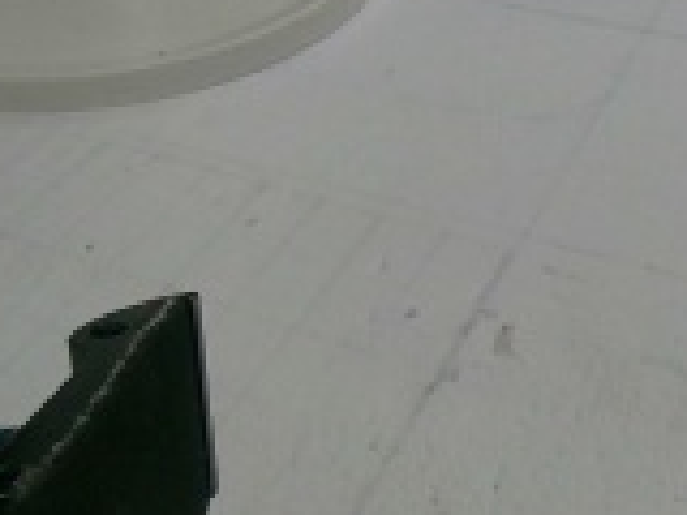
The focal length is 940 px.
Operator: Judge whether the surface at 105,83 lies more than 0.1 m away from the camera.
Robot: yes
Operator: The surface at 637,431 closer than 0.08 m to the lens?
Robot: no
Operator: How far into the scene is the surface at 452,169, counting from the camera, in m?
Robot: I'd estimate 0.279 m.
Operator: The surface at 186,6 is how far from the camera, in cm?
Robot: The camera is 34.7 cm from the surface at 186,6.
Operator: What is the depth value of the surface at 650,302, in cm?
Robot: Around 22.9 cm.
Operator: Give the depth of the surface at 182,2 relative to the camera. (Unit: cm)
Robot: Estimated at 35.2 cm.
